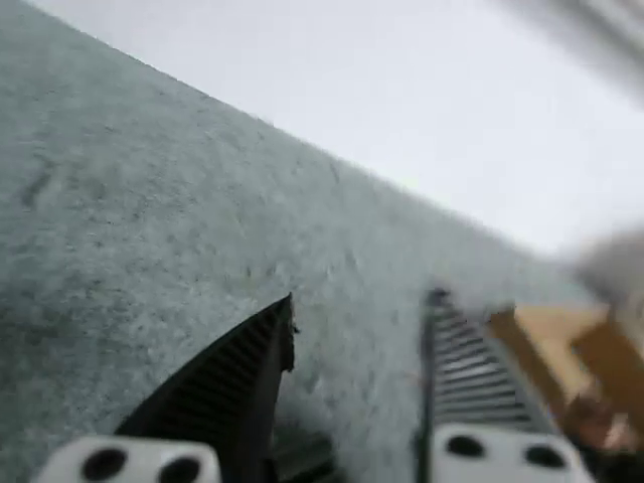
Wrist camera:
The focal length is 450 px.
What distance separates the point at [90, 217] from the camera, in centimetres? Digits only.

26.5

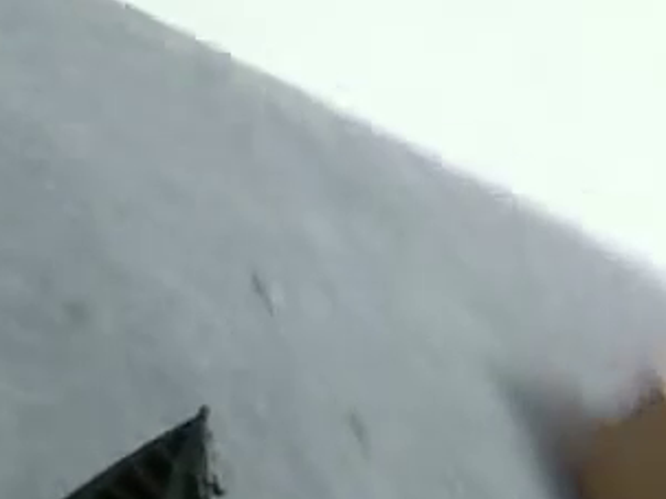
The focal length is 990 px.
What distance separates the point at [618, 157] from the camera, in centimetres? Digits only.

54.0

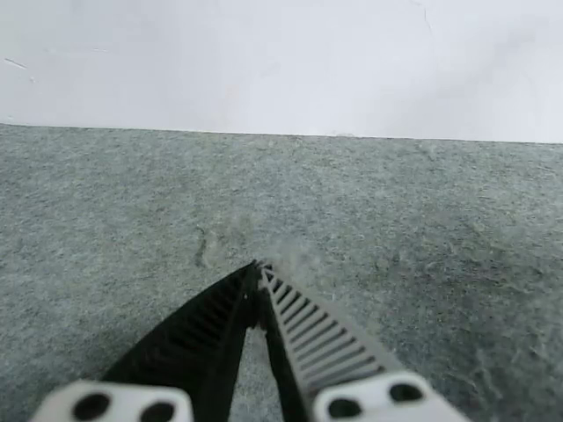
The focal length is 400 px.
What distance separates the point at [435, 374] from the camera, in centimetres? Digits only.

22.2

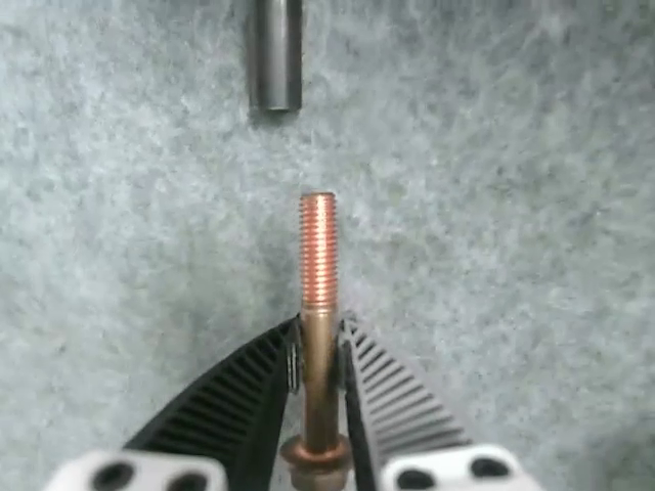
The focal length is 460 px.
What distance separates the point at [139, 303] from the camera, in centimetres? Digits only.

22.4

